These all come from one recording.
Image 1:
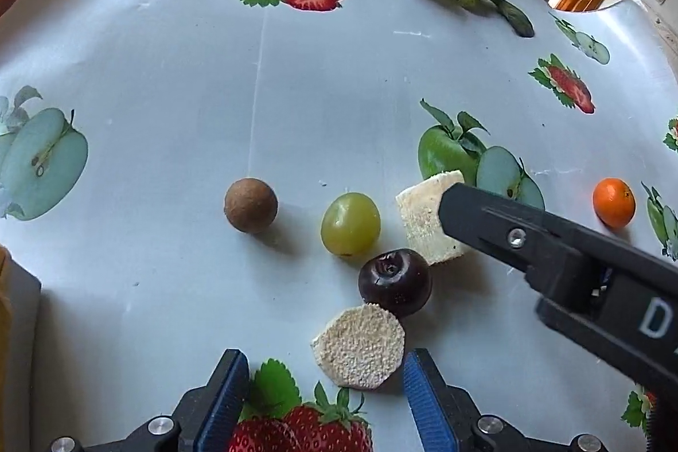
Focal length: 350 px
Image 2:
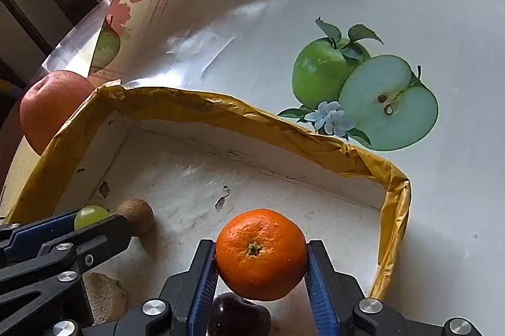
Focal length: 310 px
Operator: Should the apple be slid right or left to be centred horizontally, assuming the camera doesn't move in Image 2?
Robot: left
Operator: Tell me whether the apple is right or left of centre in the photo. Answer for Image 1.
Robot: left
